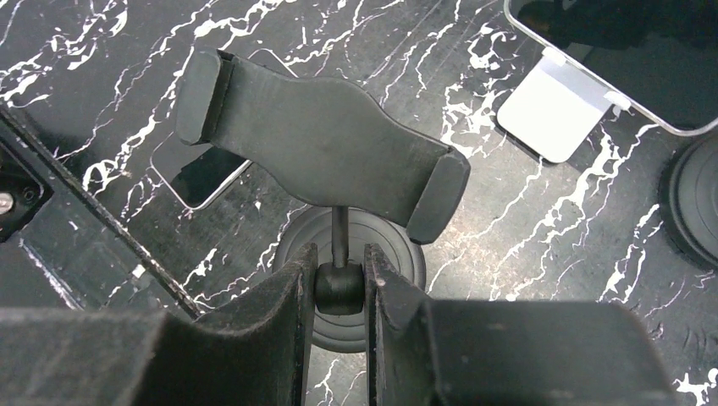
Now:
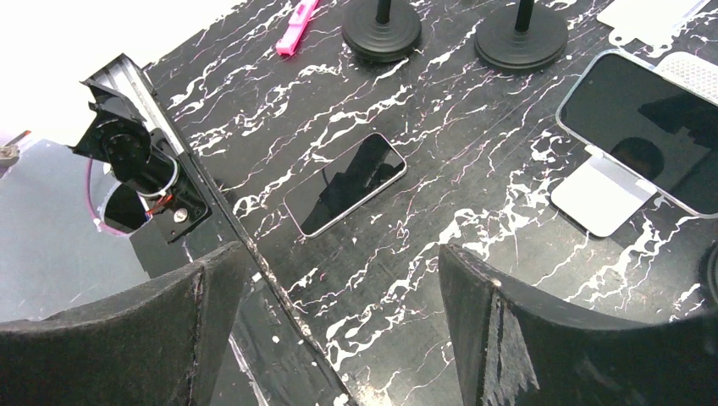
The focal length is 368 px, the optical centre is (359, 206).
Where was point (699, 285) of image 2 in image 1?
[658, 206]
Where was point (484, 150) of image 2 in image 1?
[410, 61]
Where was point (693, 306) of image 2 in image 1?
[652, 231]
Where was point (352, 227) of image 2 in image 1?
[252, 187]
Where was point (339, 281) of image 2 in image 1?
[248, 261]
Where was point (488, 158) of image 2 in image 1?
[416, 71]
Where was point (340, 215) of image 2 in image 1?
[233, 173]
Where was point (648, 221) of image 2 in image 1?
[606, 135]
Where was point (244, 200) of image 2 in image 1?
[95, 169]
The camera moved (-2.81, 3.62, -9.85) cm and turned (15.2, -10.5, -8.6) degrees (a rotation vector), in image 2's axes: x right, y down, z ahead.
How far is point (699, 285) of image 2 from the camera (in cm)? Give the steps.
Match in image 1: (658, 206)
Lens distortion: small
With the camera's turn undone = (658, 206) rotated by (-15.2, 10.5, 8.6) degrees = (803, 381)
Shift in x = 803 - 699 = 104 px
Pixels from centre = 803 - 359 = 444 px
Depth = (focal length * move right - pixels from centre * move ahead) / shift = (368 * (-2.81) - 444 * (-9.85)) / 104 = (-1034.08 - (-4373.4)) / 104 = 3339.32 / 104 = 32.1 cm
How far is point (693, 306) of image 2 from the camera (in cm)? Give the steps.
Match in image 1: (652, 231)
Lens distortion: small
With the camera's turn undone = (652, 231) rotated by (-15.2, 10.5, 8.6) degrees = (798, 413)
Shift in y = 413 - 306 = 107 px
Pixels from centre = 413 - 206 = 207 px
Depth = (focal length * move down - pixels from centre * move ahead) / shift = (368 * 3.62 - 207 * (-9.85)) / 107 = (1332.16 - (-2038.95)) / 107 = 3371.11 / 107 = 31.5 cm
